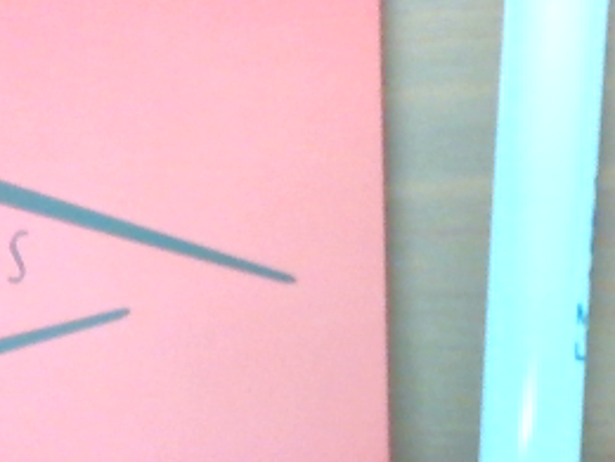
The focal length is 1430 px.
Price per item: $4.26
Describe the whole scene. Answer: A pink sheet or cover with two teal tapered strokes and a small curved letter fills the left side. To its right, a strip of greyish wood-grained surface separates it from a long, shiny, light blue object with a little dark lettering near its edge. The view is close up and slightly blurry.
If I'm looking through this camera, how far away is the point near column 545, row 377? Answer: 20.0 centimetres
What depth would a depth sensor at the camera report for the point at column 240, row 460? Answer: 20.5 centimetres
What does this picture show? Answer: A close-up of a pink flat item with dark teal tapered strokes on it, beside a pale blue cylindrical object on a wood-grained surface.
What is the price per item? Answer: The price per item is $4.26.
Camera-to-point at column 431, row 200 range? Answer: 21.4 centimetres
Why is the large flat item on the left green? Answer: It isn't green; it's pink.
